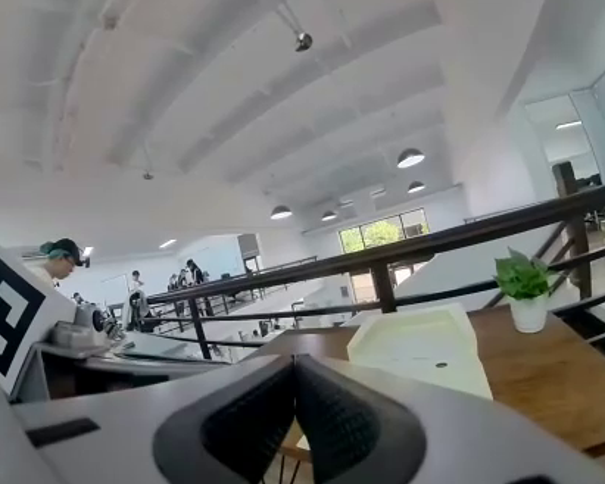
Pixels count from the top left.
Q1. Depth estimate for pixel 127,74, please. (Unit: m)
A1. 1.981 meters

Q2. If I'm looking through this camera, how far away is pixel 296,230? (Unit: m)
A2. 5.966 meters

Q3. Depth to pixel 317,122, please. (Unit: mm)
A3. 4053 millimeters

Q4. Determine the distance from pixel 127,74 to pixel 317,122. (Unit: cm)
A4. 325.3 centimeters

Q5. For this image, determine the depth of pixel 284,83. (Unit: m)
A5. 3.081 meters

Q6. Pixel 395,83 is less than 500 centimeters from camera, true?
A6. Yes

